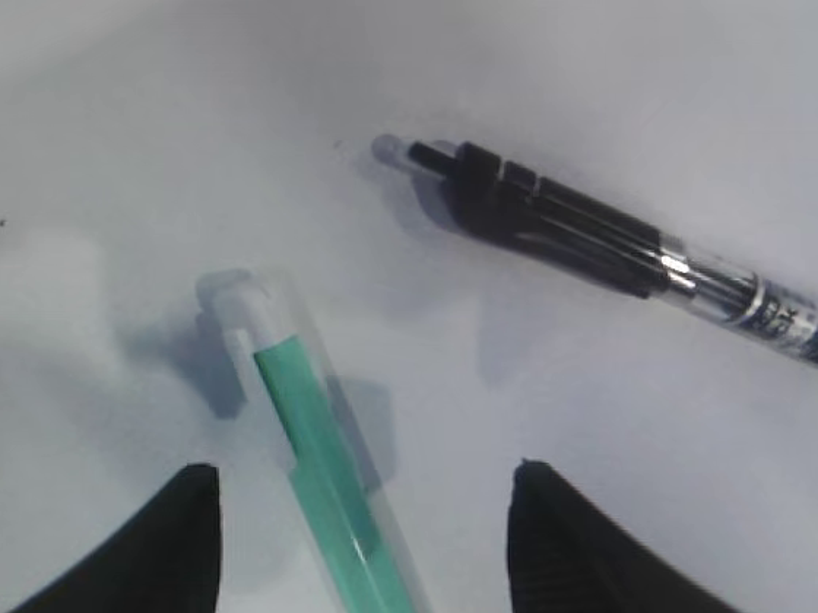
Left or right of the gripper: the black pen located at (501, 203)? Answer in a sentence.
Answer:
To bring the tool in line with the black pen located at (501, 203), nudge it right.
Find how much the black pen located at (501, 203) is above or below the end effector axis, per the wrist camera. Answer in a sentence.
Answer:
To bring the jaws onto the black pen located at (501, 203) vertically in the wrist view, the gripper should travel 4.6 cm up.
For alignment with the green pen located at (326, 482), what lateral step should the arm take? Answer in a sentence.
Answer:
Laterally, the green pen located at (326, 482) lies away from the gripper tips by 0.7 cm to the left.
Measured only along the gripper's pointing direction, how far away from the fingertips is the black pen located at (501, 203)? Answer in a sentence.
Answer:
Ignoring sideways offset, the black pen located at (501, 203) is ahead of the fingertips along the tool axis by 3.6 cm.
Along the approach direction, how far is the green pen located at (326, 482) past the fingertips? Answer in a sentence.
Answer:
Moving straight along its axis, the tool tip reaches the level of the green pen located at (326, 482) after 2.0 cm.
